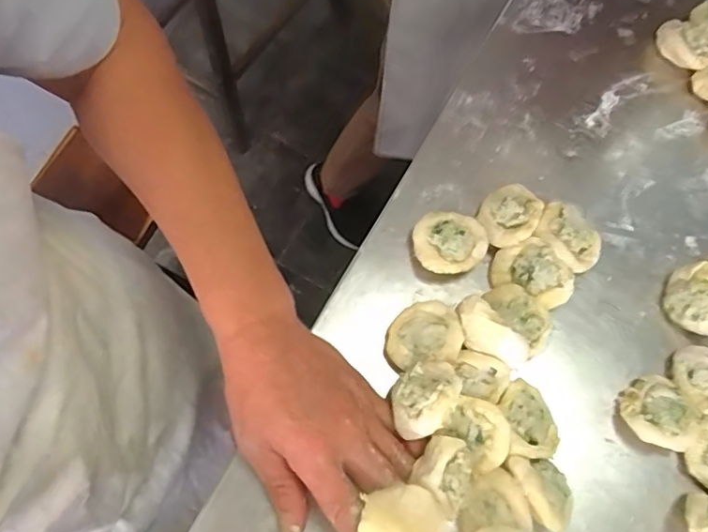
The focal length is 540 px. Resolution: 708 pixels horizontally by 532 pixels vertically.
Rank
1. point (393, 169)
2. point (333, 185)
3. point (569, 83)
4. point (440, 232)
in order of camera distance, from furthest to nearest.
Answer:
point (333, 185)
point (393, 169)
point (569, 83)
point (440, 232)

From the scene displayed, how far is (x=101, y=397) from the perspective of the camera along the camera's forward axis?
1.318 feet

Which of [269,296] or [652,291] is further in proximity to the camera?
[652,291]

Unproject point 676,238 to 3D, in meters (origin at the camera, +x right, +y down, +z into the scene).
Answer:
(0.270, -0.023, 0.449)

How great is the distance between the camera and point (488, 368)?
0.375m

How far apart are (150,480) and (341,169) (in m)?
0.871

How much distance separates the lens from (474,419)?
35.7 cm

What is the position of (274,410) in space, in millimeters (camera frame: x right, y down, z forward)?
(-49, 89, 332)

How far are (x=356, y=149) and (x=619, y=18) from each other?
0.690 meters

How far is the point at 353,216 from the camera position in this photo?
1.321m

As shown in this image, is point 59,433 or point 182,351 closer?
point 59,433

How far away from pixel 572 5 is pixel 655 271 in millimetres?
293

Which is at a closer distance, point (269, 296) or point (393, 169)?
point (269, 296)

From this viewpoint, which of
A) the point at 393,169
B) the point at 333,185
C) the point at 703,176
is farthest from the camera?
the point at 333,185

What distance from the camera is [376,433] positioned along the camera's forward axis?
352 mm

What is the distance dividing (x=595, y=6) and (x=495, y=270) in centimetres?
33.0

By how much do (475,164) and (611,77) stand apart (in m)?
0.177

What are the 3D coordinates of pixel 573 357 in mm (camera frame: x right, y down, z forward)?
(169, 71, 412)

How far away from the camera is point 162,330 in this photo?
490 mm

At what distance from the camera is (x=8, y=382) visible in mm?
308

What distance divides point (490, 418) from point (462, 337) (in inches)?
2.25

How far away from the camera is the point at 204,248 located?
358mm

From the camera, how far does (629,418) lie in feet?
1.240
